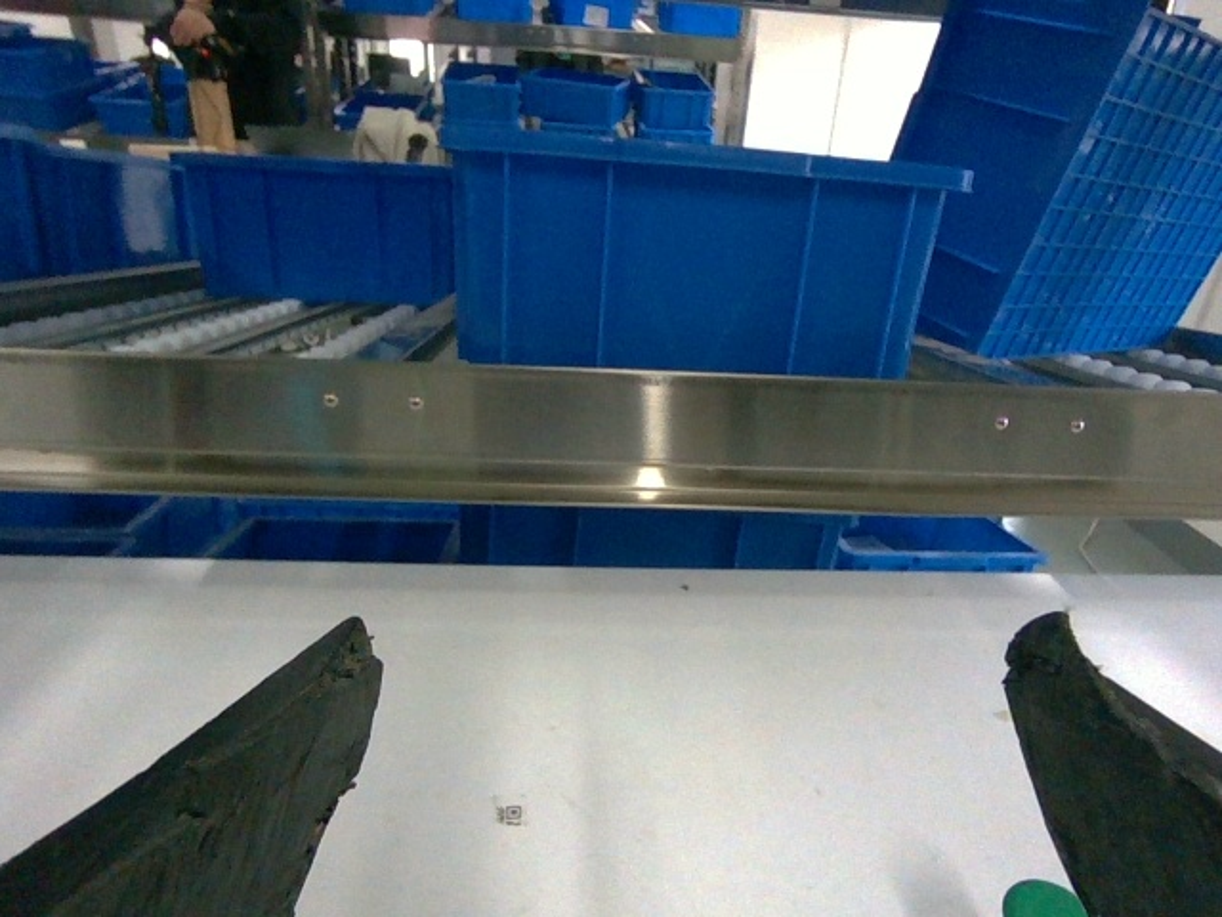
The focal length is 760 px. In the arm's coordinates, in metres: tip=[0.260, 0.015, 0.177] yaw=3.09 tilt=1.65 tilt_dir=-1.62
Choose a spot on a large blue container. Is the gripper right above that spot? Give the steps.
Large blue container: at (613, 253)
Going straight down, the gripper lands: below the image
Error right in the image ≈ -0.020 m
Error up in the image ≈ 0.439 m
Image right, in the arm's axes = (cos(yaw), sin(yaw)) = (cos(3.09), sin(3.09)) = (-0.999, 0.052)
Image up, in the arm's axes = (-sin(yaw), cos(yaw)) = (-0.052, -0.999)
Move = error right × image right + error up × image up = -0.020 × (-0.999, 0.052) + 0.439 × (-0.052, -0.999) = (-0.003, -0.440) m
Goal = tip + move = (0.260, 0.015) + (-0.003, -0.440) = (0.257, -0.425) m
Distance to move = √((-0.003)² + (-0.440)²) = 0.440 m
Lined up (within 0.02 m)? 0.440 ≥ 0.02, so no
